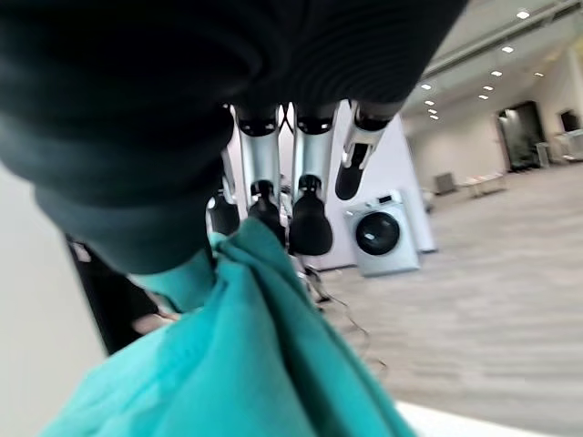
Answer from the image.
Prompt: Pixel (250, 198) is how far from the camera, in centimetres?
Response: Approximately 12.5 cm.

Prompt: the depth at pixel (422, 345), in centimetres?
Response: Approximately 138.8 cm.

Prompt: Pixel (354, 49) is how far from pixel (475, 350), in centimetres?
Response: Approximately 154.4 cm.

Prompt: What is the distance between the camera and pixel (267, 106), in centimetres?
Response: Approximately 8.3 cm.

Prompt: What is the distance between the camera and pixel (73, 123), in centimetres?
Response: Approximately 4.7 cm.

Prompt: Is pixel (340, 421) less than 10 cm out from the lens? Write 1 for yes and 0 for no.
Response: 1

